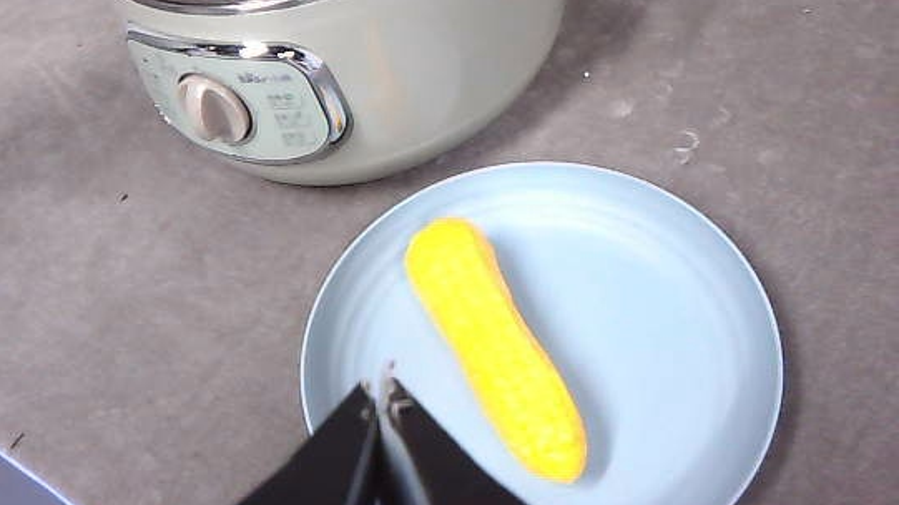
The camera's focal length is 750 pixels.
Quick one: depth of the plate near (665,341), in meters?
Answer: 0.331
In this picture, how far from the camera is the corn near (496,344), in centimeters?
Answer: 32.2
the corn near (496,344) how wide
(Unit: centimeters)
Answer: 3.4
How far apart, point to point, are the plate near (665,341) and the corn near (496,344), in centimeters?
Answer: 7.6
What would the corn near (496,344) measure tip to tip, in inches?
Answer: 5.1
